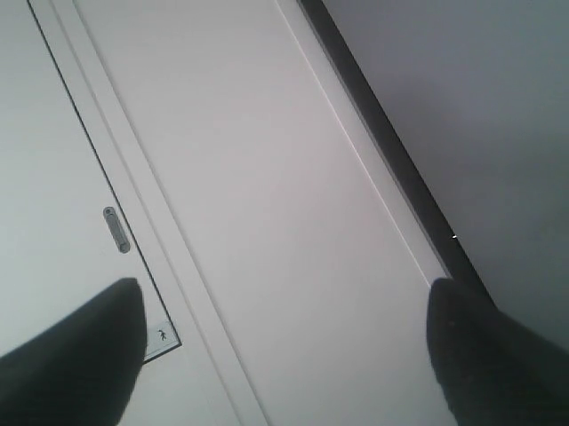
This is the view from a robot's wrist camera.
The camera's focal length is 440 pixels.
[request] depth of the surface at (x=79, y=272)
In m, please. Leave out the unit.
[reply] 1.233
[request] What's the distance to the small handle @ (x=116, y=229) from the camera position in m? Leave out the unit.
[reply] 1.247
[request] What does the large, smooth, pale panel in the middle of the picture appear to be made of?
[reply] It appears to be made of painted metal or a similarly smooth, rigid material.
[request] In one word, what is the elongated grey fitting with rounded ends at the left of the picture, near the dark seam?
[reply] Handle
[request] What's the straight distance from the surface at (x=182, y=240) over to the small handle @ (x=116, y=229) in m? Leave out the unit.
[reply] 0.191
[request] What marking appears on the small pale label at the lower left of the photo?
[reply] The label bears a small dark symbol.
